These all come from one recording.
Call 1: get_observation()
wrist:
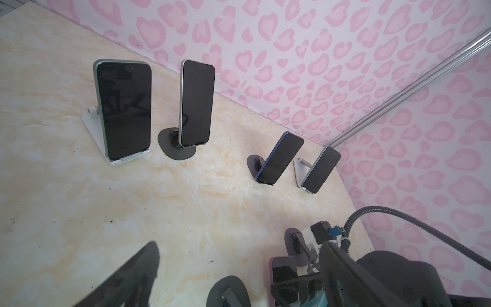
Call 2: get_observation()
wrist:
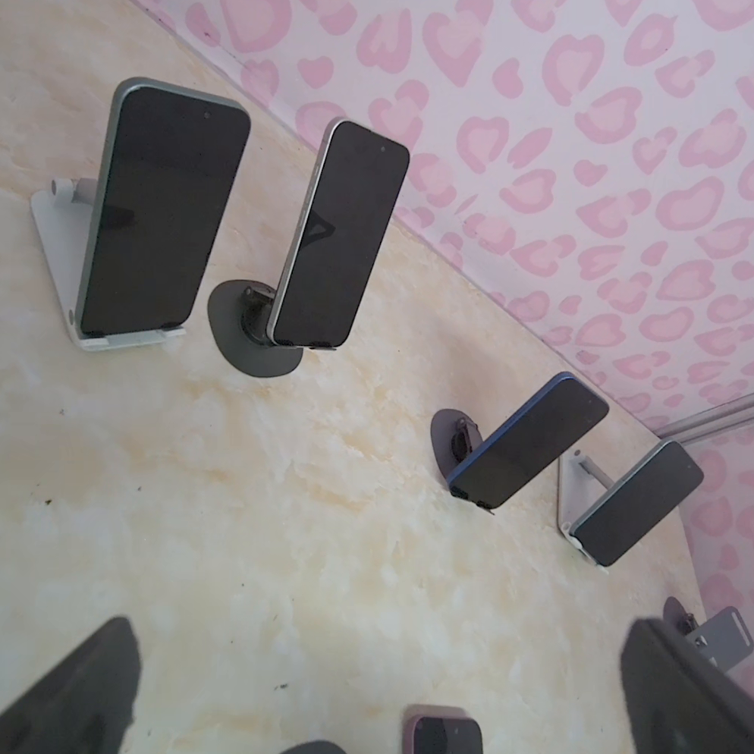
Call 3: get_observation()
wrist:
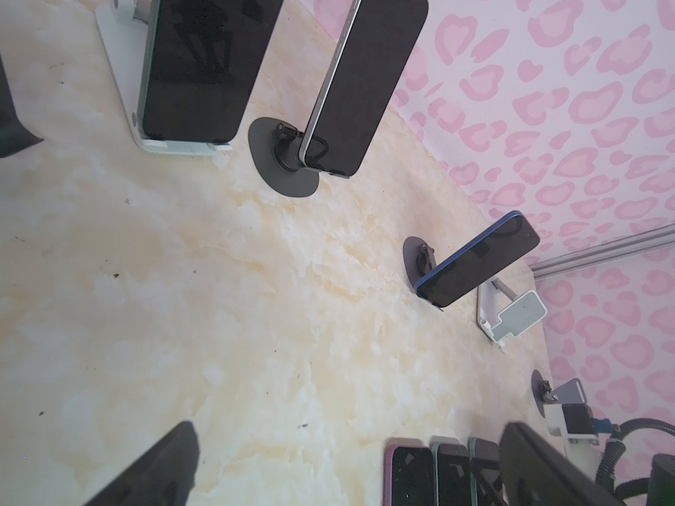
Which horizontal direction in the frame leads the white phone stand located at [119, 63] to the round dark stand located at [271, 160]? right
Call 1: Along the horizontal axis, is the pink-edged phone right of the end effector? Yes
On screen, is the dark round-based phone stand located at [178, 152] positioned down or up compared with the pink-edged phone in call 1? up
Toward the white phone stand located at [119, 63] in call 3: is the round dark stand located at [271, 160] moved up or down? up
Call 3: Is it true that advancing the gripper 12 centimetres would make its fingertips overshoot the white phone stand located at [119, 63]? No
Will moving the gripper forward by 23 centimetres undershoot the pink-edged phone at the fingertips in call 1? No
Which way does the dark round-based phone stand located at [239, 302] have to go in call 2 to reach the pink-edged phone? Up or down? down
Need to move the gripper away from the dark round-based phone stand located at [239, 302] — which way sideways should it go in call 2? right
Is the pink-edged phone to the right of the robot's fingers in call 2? Yes
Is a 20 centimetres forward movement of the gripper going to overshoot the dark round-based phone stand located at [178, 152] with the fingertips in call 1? No
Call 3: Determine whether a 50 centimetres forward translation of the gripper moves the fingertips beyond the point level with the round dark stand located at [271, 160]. Yes
